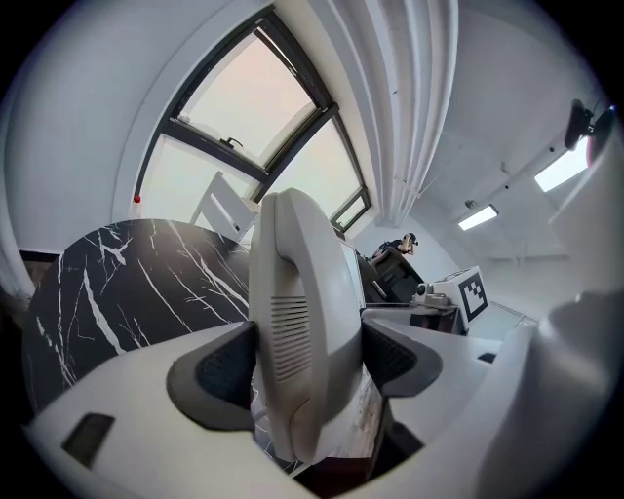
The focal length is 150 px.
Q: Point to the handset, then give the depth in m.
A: (298, 331), 0.083 m
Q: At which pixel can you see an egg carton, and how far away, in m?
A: No egg carton in view, so I can't say.
